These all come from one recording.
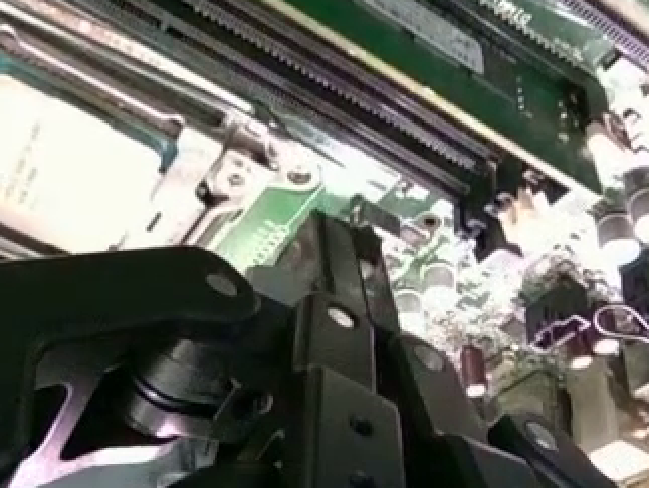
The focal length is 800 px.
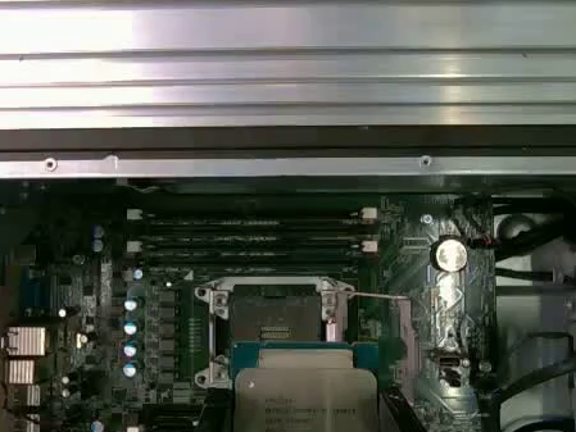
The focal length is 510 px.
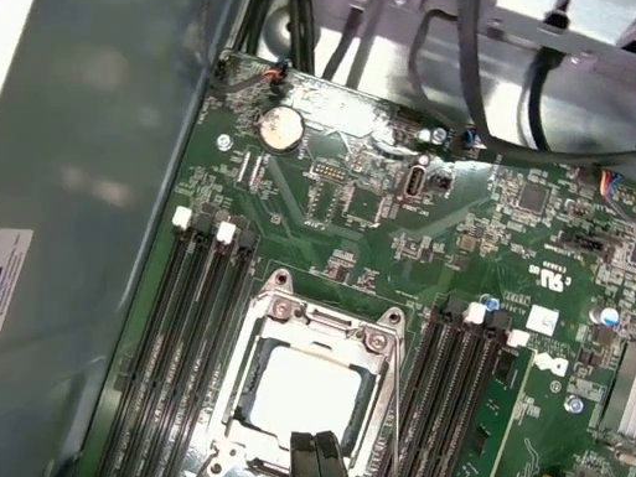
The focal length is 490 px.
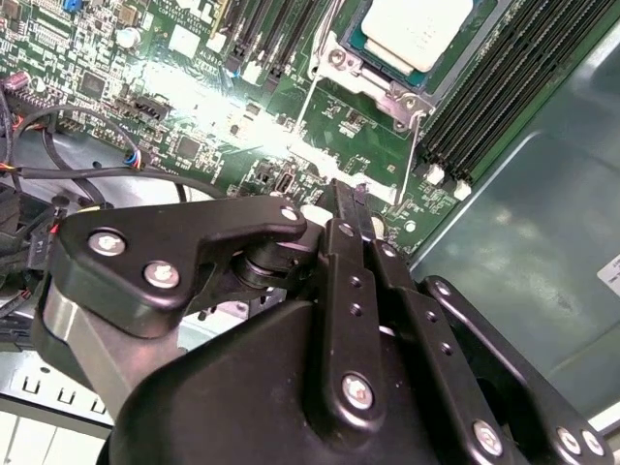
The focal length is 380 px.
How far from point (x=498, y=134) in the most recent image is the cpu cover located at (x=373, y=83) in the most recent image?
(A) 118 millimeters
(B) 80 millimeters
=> (B) 80 millimeters
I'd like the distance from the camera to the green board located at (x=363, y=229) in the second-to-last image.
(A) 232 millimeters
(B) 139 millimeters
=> (A) 232 millimeters
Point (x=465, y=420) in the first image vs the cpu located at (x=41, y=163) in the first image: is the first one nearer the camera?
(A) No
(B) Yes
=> (B) Yes
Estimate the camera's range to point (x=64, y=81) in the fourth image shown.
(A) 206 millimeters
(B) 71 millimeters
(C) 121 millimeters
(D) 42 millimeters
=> (A) 206 millimeters
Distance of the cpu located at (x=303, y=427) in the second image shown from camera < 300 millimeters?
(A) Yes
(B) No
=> (A) Yes
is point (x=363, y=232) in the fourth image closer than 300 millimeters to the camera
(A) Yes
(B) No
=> (A) Yes
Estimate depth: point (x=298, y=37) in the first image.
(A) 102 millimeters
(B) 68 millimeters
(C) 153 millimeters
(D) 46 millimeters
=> (C) 153 millimeters
